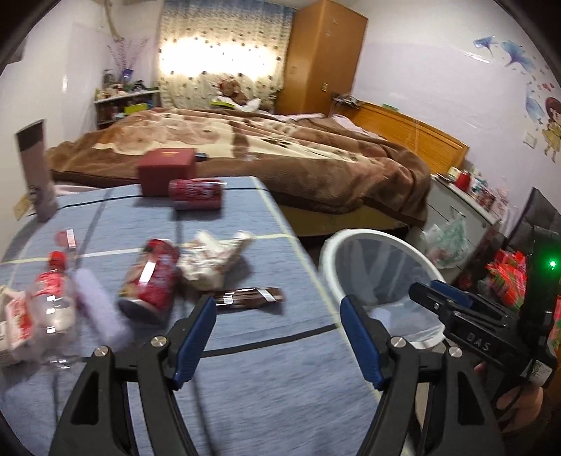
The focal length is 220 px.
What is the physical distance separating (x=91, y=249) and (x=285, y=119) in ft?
5.84

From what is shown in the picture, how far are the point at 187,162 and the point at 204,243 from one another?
169mm

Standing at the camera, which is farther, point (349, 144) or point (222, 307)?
point (349, 144)

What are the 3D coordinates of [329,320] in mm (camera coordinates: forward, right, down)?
(216, 54, 100)

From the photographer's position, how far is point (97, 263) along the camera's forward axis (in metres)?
0.20

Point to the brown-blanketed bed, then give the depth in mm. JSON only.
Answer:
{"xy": [280, 147], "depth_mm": 879}

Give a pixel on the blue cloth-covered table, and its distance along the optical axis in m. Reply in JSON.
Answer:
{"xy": [245, 355], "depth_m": 0.169}

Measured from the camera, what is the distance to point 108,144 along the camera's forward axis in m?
0.59

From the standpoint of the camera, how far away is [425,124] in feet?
3.73

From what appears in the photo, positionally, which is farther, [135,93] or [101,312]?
[135,93]

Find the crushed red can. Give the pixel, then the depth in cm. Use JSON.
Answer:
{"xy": [151, 281], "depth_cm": 16.3}

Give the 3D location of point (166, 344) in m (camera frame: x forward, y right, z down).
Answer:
(0.064, -0.043, 0.043)

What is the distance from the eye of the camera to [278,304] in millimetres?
223

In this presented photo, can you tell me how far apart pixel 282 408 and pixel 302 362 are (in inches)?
1.95

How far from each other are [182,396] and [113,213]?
31.1 cm

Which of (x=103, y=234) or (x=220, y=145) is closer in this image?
(x=103, y=234)

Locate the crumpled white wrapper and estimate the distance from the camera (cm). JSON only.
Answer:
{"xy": [214, 255], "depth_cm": 21.4}

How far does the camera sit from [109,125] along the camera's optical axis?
1.52 metres

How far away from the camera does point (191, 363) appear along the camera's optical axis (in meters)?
0.07

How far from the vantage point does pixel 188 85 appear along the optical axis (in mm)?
1912

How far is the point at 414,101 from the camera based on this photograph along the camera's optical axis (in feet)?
4.07
